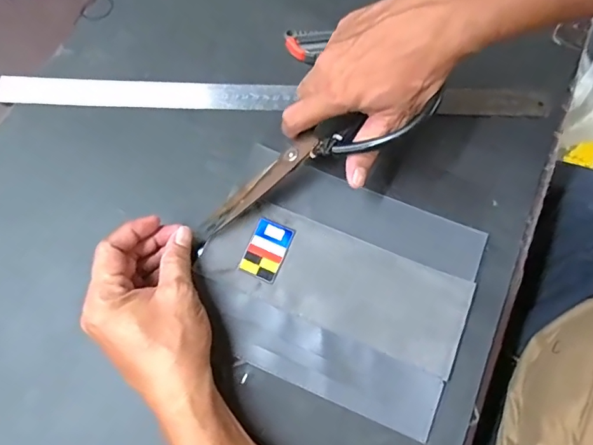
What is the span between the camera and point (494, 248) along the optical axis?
1.318ft

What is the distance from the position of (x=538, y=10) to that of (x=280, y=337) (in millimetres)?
293

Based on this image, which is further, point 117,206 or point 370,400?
point 117,206

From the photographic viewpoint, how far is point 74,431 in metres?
0.361

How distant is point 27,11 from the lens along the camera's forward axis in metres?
0.474

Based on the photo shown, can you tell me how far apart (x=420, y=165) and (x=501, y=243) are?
97 millimetres

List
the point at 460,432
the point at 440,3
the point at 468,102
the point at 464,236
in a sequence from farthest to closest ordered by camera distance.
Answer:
1. the point at 468,102
2. the point at 464,236
3. the point at 460,432
4. the point at 440,3

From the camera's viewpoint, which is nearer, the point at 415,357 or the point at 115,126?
the point at 415,357

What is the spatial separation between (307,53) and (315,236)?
0.183 m

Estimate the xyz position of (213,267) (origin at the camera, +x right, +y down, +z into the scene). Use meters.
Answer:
(-0.069, 0.037, 0.387)

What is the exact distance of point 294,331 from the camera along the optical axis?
1.239 feet

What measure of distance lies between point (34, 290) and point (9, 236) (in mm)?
55

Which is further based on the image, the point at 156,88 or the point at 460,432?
the point at 156,88

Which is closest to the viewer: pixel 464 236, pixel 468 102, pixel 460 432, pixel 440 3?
pixel 440 3

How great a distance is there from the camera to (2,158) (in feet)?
1.400

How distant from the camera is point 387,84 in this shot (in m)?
0.324

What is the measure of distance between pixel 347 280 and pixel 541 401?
180 mm

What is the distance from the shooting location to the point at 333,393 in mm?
366

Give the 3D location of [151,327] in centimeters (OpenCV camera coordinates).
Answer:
(-9.7, 7.0, 31.3)

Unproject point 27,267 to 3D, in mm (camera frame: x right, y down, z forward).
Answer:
(-234, 40, 404)

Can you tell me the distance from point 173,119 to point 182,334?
216mm

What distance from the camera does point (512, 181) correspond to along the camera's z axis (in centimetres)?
42.6

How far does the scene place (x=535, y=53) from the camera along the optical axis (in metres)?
0.450
